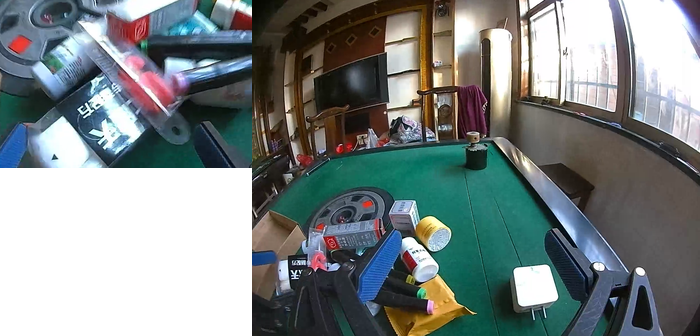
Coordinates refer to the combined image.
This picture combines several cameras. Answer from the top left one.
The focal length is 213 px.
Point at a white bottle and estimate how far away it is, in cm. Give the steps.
Location: (63, 68)
Endpoints: (41, 86), (86, 50)
Size in the image = √((86 - 41)² + (86 - 50)²) = 58 px
Physical size ≈ 4.1 cm
Distance from the camera = focal length · physical size / size in the image = 213 · 4.1 / 58 = 15.1 cm
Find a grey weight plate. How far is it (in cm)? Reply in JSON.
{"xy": [49, 16], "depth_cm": 24.6}
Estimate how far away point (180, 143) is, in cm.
14.6
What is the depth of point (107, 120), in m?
0.115
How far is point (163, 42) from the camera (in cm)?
15.0
